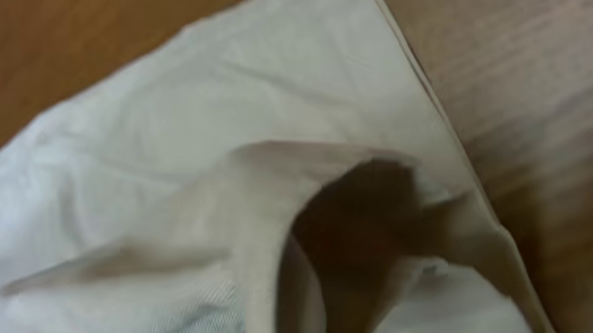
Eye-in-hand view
Q: I need the actual distance from the spot at pixel (543, 232) to the spot at pixel (529, 322), not the on-screen one. Roughly is fine. Reply in plain English.
A: 4 centimetres
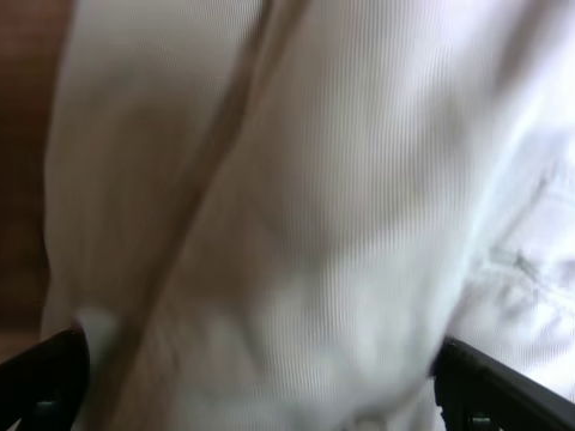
Q: I need the actual distance from the spot at pixel (231, 23) to the spot at pixel (212, 180), not the on-screen one. Roughly is fine. Reply in plain English.
A: 4 centimetres
